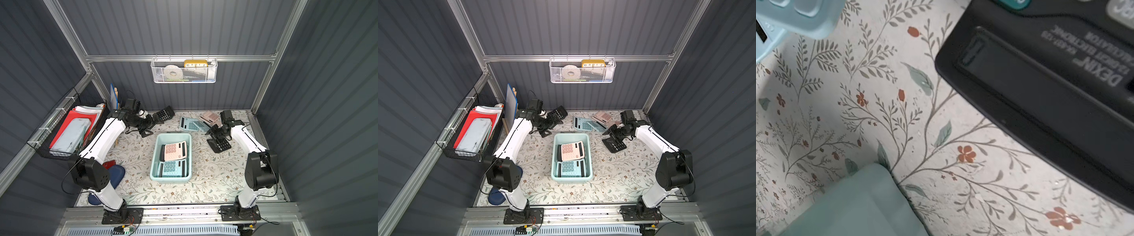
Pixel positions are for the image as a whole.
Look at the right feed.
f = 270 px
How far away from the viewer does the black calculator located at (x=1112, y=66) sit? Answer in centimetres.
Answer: ~14 cm
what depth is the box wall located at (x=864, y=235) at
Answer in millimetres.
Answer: ~216 mm
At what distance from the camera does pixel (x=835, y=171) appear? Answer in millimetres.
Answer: ~322 mm
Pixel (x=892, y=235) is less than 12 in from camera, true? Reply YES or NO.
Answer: YES
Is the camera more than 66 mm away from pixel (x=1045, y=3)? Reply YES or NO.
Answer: YES
